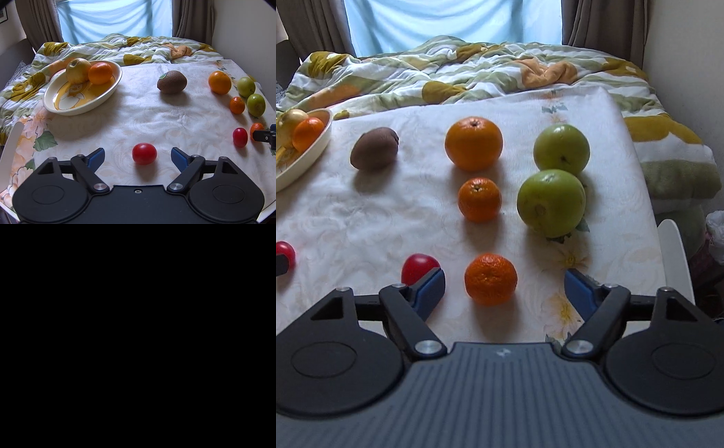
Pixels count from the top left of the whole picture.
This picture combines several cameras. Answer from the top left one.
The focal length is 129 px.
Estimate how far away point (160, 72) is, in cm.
30.9
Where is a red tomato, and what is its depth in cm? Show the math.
Location: (144, 153)
Endpoints: (132, 154), (157, 154)
Size in pixels = 157 − 132 = 25 px
True size ≈ 3.3 cm
Depth = focal length × true size ÷ size in pixels = 129 × 3.3 ÷ 25 = 17.0 cm
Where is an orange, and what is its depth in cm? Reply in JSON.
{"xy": [100, 73], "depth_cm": 25.5}
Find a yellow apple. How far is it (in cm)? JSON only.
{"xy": [78, 70], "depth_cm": 25.9}
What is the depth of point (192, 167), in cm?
8.0
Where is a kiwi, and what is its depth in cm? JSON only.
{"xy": [171, 82], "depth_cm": 23.3}
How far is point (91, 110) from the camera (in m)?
0.239
